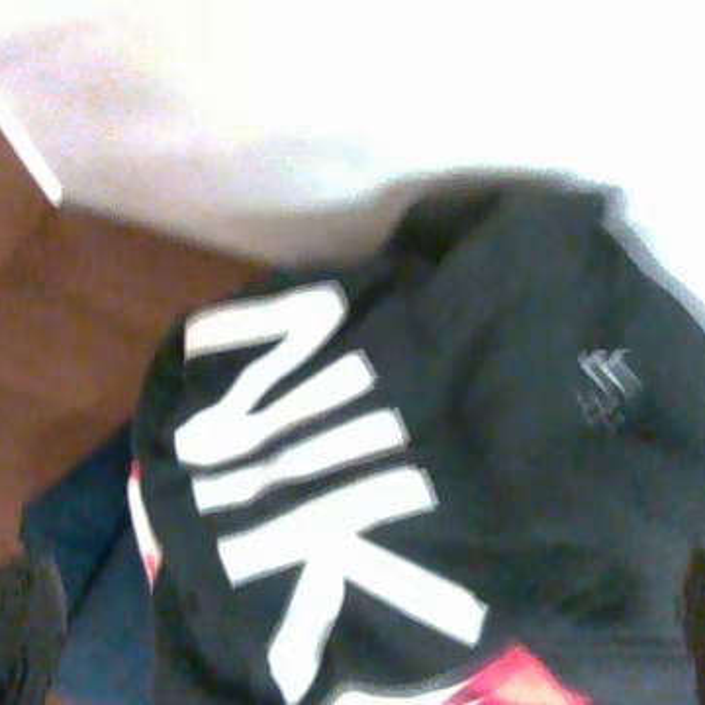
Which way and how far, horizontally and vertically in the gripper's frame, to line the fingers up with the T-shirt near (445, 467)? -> right by 1.0in and down by 2.6in
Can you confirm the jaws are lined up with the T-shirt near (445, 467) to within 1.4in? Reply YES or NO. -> NO
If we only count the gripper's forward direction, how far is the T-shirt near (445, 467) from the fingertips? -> ~4.6in
